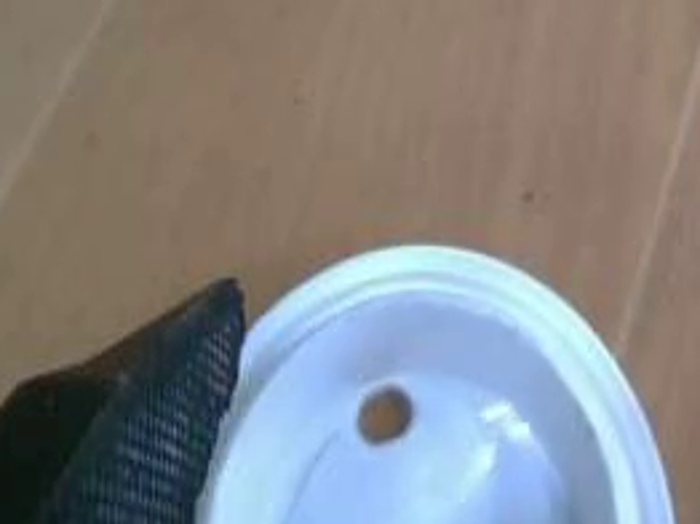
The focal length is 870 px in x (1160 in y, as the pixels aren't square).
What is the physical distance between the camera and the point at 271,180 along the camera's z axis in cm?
20.4

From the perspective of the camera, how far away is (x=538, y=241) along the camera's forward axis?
19.0 centimetres

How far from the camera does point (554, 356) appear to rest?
0.163m

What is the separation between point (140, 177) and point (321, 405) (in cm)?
6.3

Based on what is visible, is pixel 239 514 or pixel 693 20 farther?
pixel 693 20

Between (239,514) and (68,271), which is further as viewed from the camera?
(68,271)

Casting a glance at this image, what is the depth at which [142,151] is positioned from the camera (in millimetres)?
211

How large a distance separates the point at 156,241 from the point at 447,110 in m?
0.069

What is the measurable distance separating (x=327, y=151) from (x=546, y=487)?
7.8 cm

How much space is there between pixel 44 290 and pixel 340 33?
3.11 inches

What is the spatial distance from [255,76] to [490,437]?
8.8cm

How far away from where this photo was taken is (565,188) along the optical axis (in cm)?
19.3

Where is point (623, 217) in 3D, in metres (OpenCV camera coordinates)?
(0.062, -0.008, 0.189)

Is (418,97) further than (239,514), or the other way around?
(418,97)

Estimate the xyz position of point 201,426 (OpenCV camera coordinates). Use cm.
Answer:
(-1.8, 1.6, 11.5)

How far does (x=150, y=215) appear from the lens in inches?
8.08

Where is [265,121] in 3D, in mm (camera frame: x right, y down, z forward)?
(-18, -24, 210)

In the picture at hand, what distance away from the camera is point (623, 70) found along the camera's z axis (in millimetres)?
202

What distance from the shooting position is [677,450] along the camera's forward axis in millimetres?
169

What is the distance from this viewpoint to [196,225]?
0.203 m
